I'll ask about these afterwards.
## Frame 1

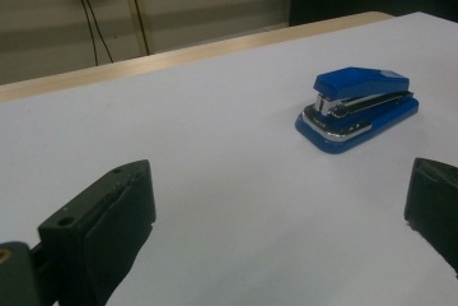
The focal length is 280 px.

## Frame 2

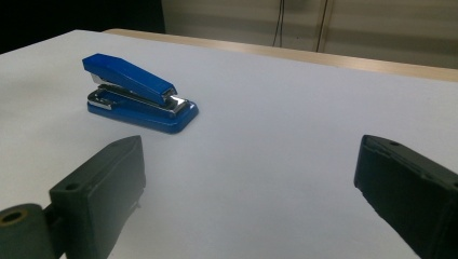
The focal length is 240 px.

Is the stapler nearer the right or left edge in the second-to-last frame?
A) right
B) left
A
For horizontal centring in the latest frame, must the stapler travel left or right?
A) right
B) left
A
